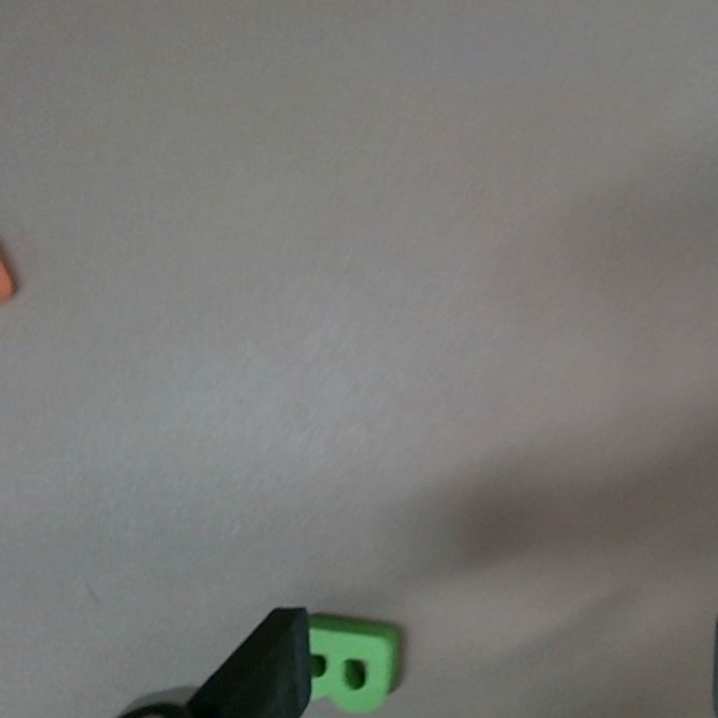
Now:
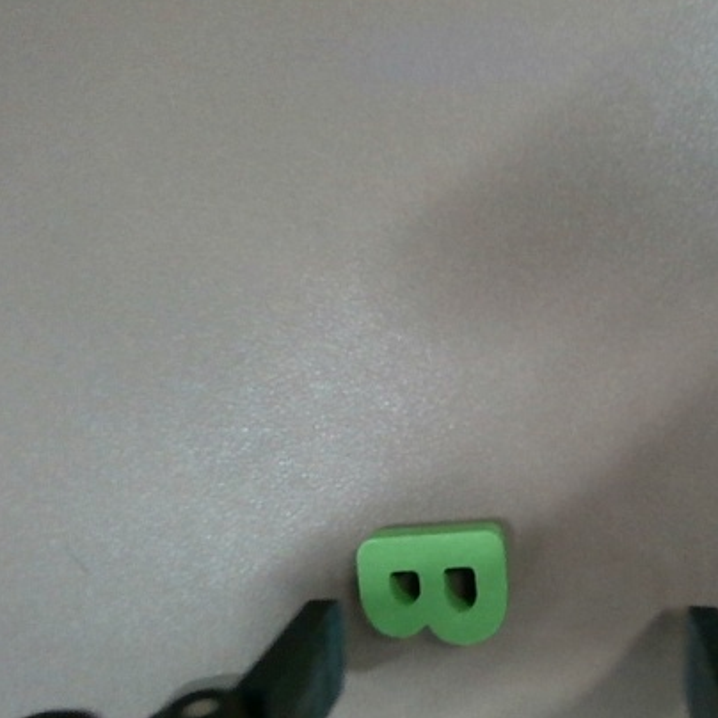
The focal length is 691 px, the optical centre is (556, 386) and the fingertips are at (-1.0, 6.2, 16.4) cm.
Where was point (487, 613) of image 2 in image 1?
[373, 694]
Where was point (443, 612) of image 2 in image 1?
[340, 687]
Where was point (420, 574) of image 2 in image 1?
[327, 658]
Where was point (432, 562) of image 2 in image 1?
[338, 651]
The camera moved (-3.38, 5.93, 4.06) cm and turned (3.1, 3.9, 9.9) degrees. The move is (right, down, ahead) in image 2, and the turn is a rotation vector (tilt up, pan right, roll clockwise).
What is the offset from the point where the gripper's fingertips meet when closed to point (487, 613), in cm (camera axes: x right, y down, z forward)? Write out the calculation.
Same point in image 1: (373, 694)
Lens distortion: small
With the camera's turn undone = (373, 694) rotated by (-3.1, -3.9, -9.9) degrees = (378, 779)
Parallax in y = 779 - 613 = 166 px
Pixels from centre = 779 - 386 = 393 px
Depth = (focal length * move down - pixels from centre * move ahead) / parallax = (691 * 5.93 - 393 * 4.06) / 166 = (4097.63 - 1595.58) / 166 = 2502.05 / 166 = 15.1 cm
Right of the camera = (x - centre x) * depth / focal length = (487 - 556) * 15.1 / 691 = -1.5 cm
Down from the camera = (y - centre y) * depth / focal length = (613 - 386) * 15.1 / 691 = 5.0 cm
Offset = (right, down, depth) - fingertips = (-1.5, 5.0, 15.1) - (-1.0, 6.2, 16.4) = (-0.5, -1.2, -1.3) cm
Is that point where the fingertips would close? maybe
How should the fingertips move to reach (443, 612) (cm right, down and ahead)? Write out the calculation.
Same point in image 1: (340, 687)
Lens distortion: small
With the camera's turn undone = (340, 687) rotated by (-3.1, -3.9, -9.9) degrees = (342, 779)
Parallax in y = 779 - 612 = 167 px
Pixels from centre = 779 - 386 = 393 px
Depth = (focal length * move down - pixels from centre * move ahead) / parallax = (691 * 5.93 - 393 * 4.06) / 167 = (4097.63 - 1595.58) / 167 = 2502.05 / 167 = 15.0 cm
Right of the camera = (x - centre x) * depth / focal length = (443 - 556) * 15.0 / 691 = -2.5 cm
Down from the camera = (y - centre y) * depth / focal length = (612 - 386) * 15.0 / 691 = 4.9 cm
Offset = (right, down, depth) - fingertips = (-2.5, 4.9, 15.0) - (-1.0, 6.2, 16.4) = (-1.5, -1.3, -1.4) cm
Is that point where the fingertips would close? maybe
